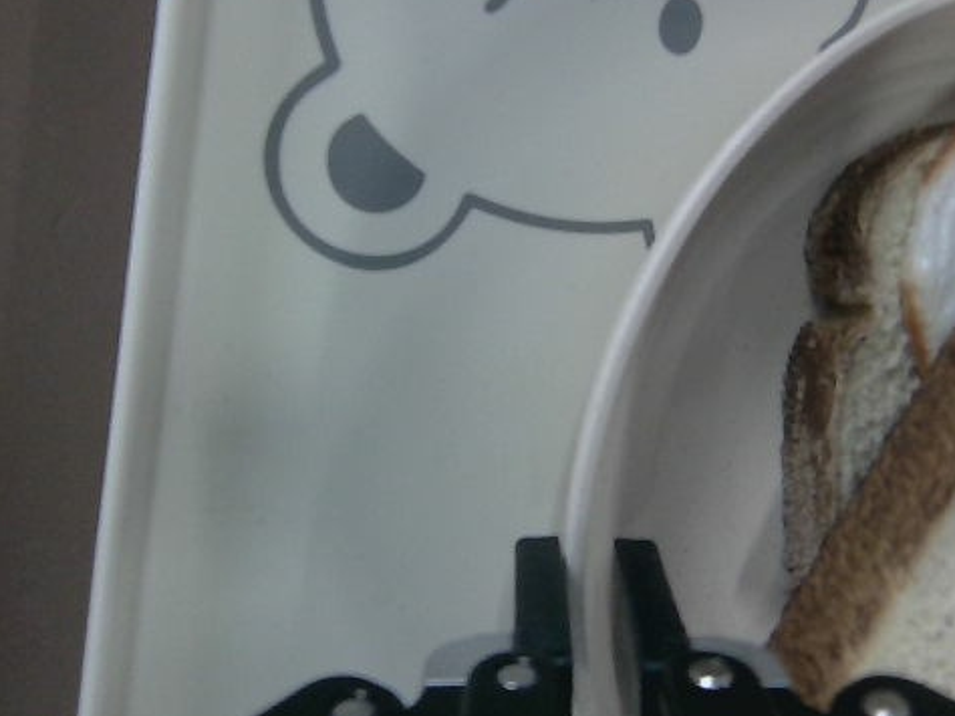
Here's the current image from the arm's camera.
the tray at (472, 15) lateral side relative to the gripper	left
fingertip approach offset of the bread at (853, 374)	0.010 metres
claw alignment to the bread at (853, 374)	right by 0.048 metres / up by 0.037 metres
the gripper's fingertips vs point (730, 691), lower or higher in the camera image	higher
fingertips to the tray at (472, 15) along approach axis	0.009 metres
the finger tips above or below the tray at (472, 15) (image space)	below
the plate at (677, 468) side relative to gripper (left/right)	right
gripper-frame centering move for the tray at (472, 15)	left by 0.020 metres / up by 0.100 metres
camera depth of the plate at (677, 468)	0.174 metres
